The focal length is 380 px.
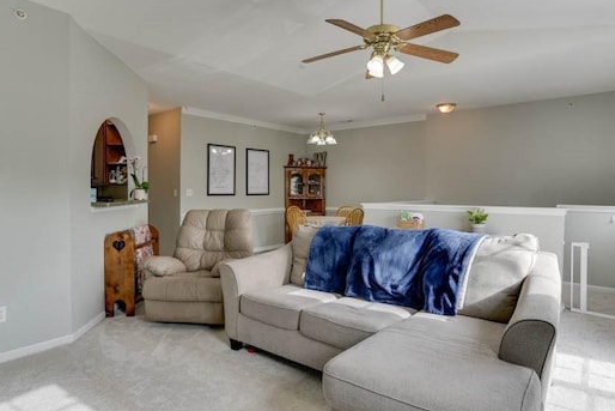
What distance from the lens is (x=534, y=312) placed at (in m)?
1.69

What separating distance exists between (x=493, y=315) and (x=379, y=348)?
2.83 feet

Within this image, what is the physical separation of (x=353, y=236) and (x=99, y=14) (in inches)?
105

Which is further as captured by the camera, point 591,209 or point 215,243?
point 591,209

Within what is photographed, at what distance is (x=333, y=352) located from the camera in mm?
2318

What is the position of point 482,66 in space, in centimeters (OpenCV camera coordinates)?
(195, -155, 416)

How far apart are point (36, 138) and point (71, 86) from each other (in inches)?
19.3

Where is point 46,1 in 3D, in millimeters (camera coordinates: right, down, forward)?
(-1940, -1513, 2833)

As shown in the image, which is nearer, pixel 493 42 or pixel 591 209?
pixel 493 42

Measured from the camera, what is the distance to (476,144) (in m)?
6.11

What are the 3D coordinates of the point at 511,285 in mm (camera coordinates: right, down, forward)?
(1217, 476, 2257)

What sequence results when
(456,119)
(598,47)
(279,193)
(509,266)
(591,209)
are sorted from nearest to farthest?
(509,266)
(598,47)
(591,209)
(456,119)
(279,193)

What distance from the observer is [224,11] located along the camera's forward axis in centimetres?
318

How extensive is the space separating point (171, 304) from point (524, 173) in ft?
17.1

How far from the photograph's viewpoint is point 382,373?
160cm

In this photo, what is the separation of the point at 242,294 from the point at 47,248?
158 cm

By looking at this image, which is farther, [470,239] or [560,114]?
[560,114]

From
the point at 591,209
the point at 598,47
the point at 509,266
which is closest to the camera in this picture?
the point at 509,266

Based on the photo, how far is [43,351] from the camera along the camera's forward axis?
2.96m

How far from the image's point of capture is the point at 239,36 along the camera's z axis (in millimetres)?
3640

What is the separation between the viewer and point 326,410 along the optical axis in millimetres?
2145

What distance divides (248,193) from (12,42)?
4476 millimetres

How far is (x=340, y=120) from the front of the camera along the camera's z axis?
7.22 m
